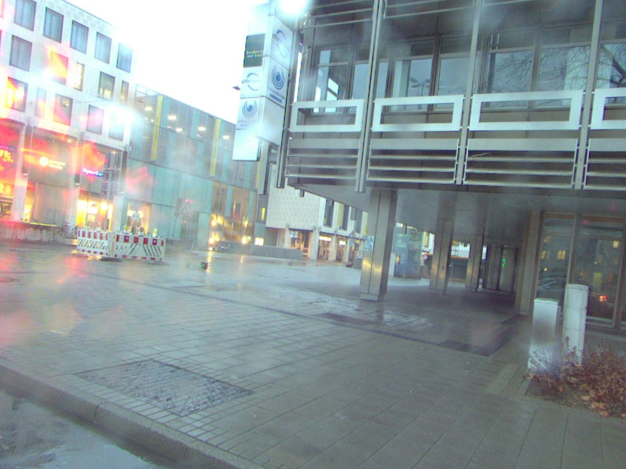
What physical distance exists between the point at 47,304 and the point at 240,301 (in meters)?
4.00

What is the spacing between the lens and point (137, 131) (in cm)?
5889

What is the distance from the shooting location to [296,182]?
1512 centimetres

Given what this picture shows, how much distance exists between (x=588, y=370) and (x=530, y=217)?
29.3ft

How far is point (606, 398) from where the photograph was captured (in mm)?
5818

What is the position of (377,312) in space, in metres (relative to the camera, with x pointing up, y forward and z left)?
(-1.86, 12.26, -1.60)

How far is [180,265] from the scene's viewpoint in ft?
73.5

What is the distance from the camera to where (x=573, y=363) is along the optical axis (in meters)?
6.36

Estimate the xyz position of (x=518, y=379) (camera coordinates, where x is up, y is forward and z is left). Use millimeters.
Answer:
(-1903, 6705, -2798)

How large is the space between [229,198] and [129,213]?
2020 inches

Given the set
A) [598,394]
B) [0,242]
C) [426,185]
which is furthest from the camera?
[0,242]

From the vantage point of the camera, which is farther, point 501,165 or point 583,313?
point 501,165

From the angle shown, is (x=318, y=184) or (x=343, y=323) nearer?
(x=343, y=323)

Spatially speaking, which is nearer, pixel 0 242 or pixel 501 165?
pixel 501 165

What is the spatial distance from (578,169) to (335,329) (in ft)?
22.9

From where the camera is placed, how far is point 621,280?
44.8ft

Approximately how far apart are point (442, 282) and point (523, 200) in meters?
8.26

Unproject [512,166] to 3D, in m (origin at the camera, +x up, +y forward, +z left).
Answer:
(1.59, 12.25, -4.87)

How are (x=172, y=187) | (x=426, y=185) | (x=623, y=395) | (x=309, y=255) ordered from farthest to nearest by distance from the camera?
(x=309, y=255) → (x=172, y=187) → (x=426, y=185) → (x=623, y=395)

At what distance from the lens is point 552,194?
11.7m

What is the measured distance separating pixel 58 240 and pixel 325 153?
1804cm

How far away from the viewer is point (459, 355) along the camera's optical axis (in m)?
7.86

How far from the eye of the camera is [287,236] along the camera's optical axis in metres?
77.8
